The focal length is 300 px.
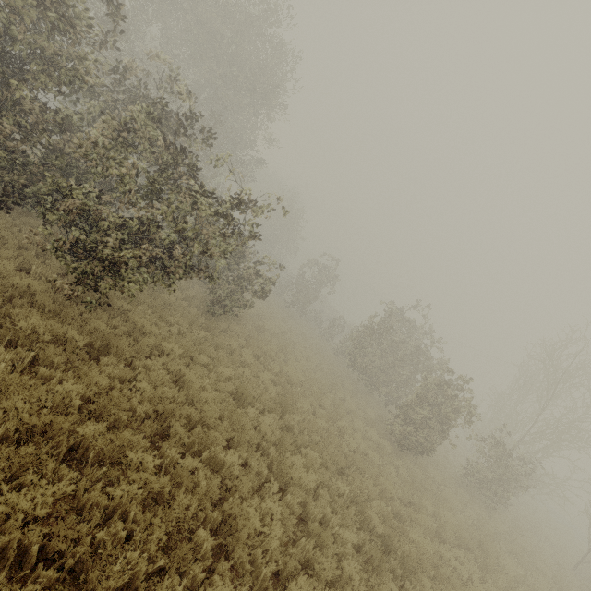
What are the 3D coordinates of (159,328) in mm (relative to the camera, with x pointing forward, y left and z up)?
(9523, 4390, -1057)

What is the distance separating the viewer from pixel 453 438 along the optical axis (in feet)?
84.9

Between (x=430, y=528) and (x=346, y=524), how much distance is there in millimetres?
4265

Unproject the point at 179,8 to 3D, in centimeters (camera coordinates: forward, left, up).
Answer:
(1783, 699, 1730)

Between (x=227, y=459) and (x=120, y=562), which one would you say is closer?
(x=120, y=562)

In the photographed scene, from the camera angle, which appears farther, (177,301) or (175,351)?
(177,301)

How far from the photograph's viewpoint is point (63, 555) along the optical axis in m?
3.45

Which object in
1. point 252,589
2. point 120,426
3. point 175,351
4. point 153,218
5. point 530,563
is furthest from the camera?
point 530,563

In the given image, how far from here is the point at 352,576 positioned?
5441 millimetres

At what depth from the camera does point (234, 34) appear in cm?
1812

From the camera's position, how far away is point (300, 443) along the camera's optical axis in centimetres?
844

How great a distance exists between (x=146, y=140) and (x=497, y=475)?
2078 cm

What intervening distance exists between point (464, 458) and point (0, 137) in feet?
95.2

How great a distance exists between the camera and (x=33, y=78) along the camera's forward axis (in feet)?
24.9

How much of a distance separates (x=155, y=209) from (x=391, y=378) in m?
17.5

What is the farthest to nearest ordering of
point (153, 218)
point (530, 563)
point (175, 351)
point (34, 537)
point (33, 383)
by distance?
point (530, 563) > point (175, 351) > point (153, 218) > point (33, 383) > point (34, 537)

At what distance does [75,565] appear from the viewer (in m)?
3.50

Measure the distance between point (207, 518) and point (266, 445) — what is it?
9.57 feet

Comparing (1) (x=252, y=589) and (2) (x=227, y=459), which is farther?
(2) (x=227, y=459)

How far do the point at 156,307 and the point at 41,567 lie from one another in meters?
8.28

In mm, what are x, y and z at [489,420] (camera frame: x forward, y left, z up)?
(26312, -17309, -11142)

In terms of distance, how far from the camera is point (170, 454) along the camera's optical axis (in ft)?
17.5

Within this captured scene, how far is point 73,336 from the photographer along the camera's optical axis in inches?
260
